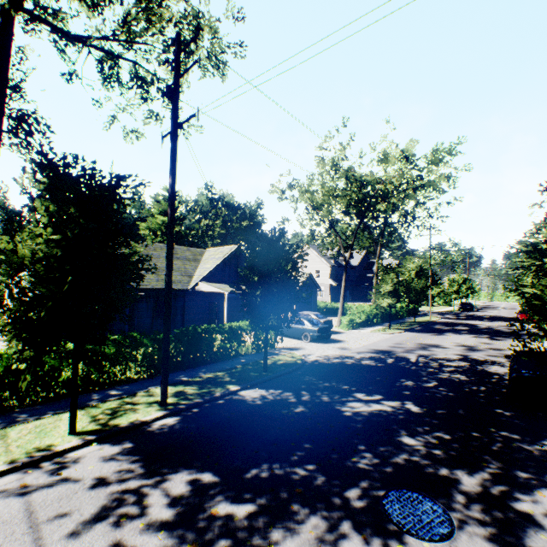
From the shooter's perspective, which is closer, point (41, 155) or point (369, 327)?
point (41, 155)

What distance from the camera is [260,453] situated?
6.40m

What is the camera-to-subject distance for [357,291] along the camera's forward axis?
189ft

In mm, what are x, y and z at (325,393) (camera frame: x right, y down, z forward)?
(1907, 4428, 10086)

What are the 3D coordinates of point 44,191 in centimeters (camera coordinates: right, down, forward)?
(-553, -199, 659)

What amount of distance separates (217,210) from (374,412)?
253 feet

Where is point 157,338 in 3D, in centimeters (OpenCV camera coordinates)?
(-475, 268, 1122)

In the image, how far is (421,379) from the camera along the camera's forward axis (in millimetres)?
11922

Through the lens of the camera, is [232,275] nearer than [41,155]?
No

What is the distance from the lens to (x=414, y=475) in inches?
226

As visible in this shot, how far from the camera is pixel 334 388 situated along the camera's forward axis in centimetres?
1062

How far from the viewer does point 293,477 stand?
562 centimetres

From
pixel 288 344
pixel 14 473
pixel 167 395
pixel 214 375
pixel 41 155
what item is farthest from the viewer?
pixel 288 344

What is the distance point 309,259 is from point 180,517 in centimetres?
5070

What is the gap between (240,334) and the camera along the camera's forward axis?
1448cm

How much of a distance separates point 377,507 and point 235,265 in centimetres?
2395

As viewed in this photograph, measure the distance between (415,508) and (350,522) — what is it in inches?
50.7

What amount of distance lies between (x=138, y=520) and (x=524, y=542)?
616 cm

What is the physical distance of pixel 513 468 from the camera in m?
6.04

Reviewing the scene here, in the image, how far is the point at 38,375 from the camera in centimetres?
847

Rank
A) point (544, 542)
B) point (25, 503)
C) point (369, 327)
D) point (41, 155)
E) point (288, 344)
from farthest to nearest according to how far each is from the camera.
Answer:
point (369, 327)
point (288, 344)
point (41, 155)
point (25, 503)
point (544, 542)

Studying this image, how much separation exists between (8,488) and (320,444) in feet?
21.0

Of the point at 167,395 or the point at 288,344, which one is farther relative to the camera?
the point at 288,344
